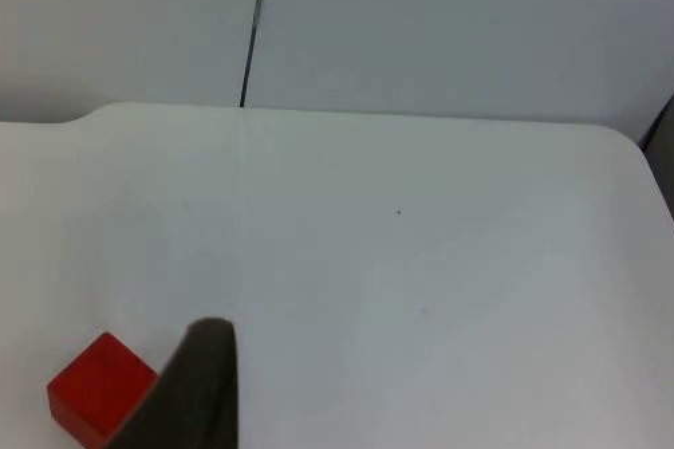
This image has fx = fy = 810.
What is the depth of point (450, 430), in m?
0.561
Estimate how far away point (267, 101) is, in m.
0.729
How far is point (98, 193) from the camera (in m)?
0.649
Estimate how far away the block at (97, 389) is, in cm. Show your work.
Physical size ≈ 6.2 cm
Endpoints: (64, 428), (130, 351)
Size in pixels = √((130 − 64)² + (428 − 351)²) = 101 px
Distance = focal length × physical size / size in pixels = 810 × 6.2 / 101 = 49.7 cm
